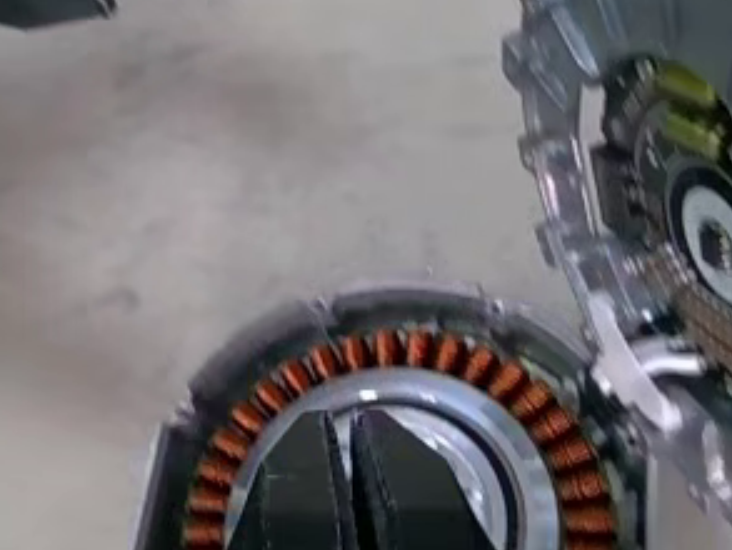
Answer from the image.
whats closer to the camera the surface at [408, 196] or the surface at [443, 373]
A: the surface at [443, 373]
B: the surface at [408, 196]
A
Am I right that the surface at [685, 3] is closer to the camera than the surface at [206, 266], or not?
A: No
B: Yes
B
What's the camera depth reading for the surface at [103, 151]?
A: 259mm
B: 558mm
A
